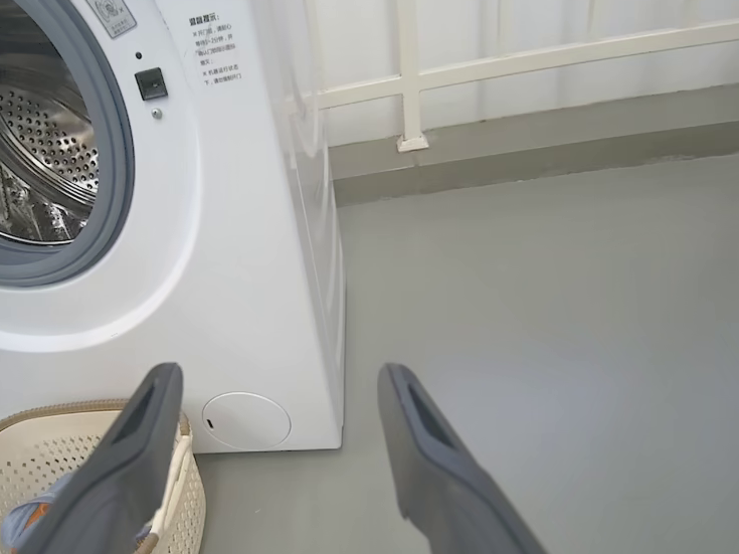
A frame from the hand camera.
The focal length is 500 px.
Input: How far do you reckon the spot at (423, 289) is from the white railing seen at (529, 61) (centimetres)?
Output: Best guess: 60.3 centimeters.
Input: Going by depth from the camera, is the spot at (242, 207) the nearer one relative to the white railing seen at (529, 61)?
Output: yes
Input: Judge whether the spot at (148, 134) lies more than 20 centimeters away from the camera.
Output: yes
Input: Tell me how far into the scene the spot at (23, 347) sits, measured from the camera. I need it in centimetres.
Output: I'd estimate 48.2 centimeters.
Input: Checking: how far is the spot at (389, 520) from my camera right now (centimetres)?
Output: 53.0 centimeters.
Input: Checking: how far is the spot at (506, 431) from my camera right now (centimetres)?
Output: Looks like 62.2 centimeters.
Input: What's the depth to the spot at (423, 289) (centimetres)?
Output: Somewhere near 88.6 centimeters.
